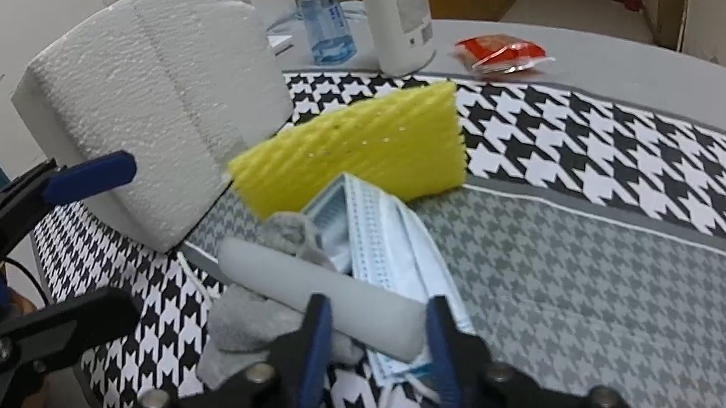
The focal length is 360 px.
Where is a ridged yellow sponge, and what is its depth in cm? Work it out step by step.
Location: (401, 140)
Edge pixels: (236, 190), (459, 130)
Size in pixels = √((459 - 236)² + (190 - 130)²) = 231 px
Real size ≈ 11.1 cm
Depth = focal length · real size / size in pixels = 360 · 11.1 / 231 = 17.3 cm
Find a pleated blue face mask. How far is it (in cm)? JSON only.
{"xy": [375, 240], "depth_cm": 15.6}
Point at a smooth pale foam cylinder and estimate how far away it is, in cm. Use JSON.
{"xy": [372, 315], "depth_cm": 13.0}
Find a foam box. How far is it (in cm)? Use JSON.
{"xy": [173, 77], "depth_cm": 19.3}
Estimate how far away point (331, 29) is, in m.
0.36
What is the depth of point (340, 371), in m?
0.14
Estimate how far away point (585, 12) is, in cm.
231.0
